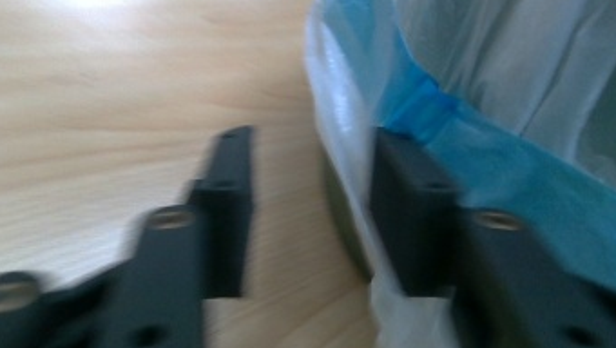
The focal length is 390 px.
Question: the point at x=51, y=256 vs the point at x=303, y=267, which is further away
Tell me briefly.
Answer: That's the point at x=303, y=267.

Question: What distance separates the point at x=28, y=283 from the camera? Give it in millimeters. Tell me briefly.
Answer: Its depth is about 59 millimetres.

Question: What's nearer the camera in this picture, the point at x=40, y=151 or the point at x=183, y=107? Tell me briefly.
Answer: The point at x=40, y=151, by the look of it.

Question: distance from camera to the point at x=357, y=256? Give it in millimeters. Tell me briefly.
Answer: The depth is 170 millimetres.

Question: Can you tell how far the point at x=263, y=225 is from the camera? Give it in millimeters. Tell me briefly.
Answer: The depth is 163 millimetres.

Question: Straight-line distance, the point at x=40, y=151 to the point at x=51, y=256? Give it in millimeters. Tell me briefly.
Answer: That's roughly 41 millimetres.

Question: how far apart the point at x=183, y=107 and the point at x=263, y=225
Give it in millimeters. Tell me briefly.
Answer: approx 66 millimetres

